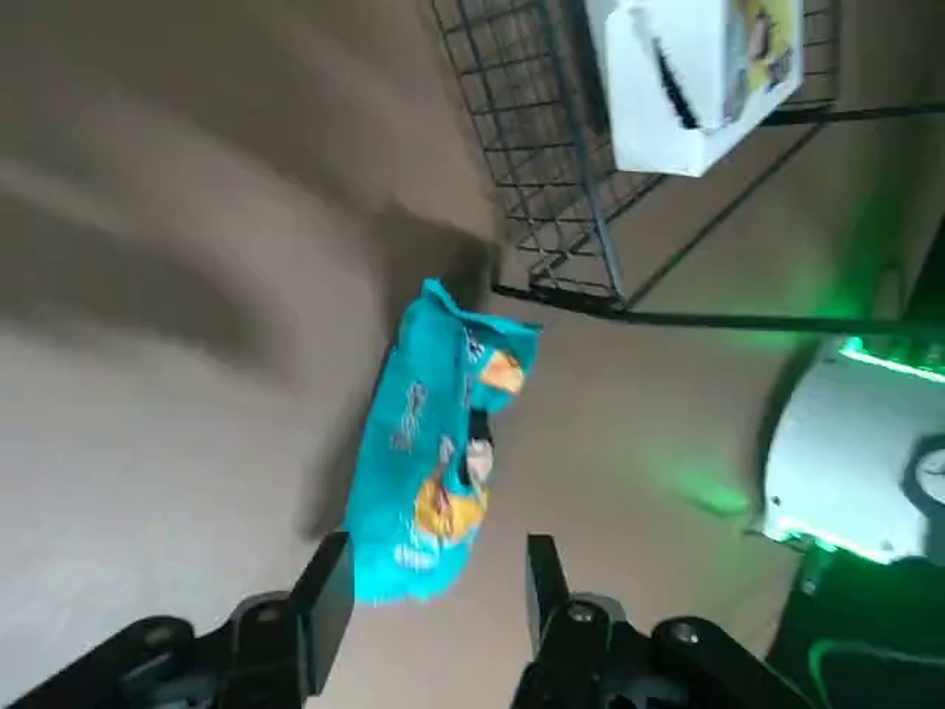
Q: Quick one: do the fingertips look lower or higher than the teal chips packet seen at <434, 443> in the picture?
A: Lower.
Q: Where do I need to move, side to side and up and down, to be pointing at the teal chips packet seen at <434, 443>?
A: Left: 0.2 inches / up: 0.8 inches.
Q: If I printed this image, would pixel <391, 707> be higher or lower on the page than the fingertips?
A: Lower.
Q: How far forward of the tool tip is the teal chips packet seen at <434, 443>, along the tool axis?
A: 1.7 inches.
